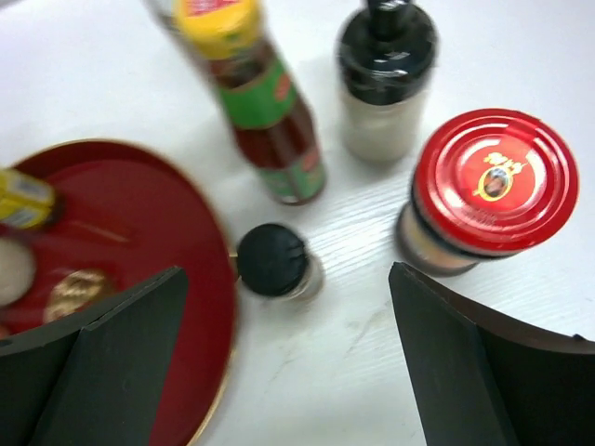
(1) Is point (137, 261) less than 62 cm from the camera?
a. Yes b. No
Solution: a
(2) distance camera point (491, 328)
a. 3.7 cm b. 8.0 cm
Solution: b
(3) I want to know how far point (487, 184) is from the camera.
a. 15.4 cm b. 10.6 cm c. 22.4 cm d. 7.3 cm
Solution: a
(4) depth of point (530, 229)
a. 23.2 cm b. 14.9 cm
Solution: b
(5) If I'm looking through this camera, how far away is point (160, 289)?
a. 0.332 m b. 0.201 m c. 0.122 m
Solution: c
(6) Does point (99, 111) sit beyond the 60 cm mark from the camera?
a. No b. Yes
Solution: a
